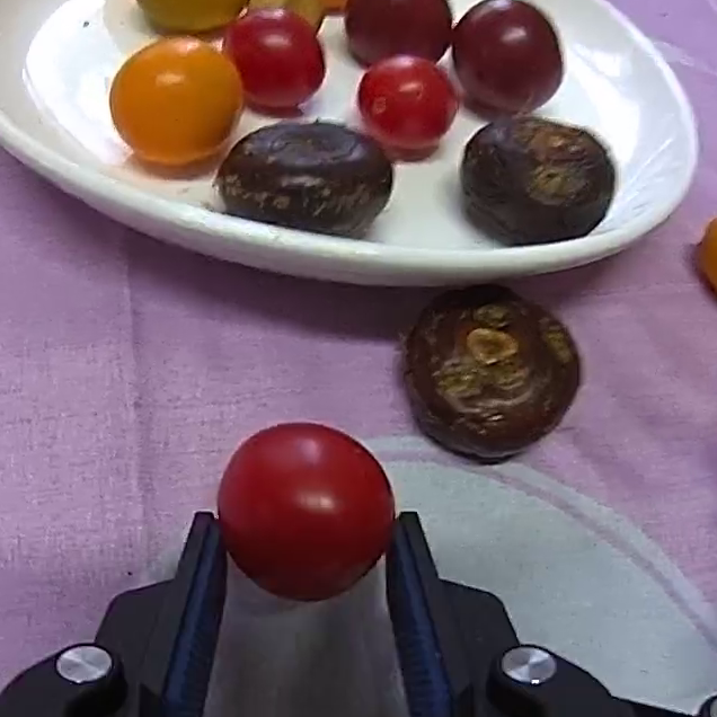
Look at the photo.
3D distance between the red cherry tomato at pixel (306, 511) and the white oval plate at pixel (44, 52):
190 mm
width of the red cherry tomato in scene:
29 mm
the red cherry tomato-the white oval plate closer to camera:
The red cherry tomato
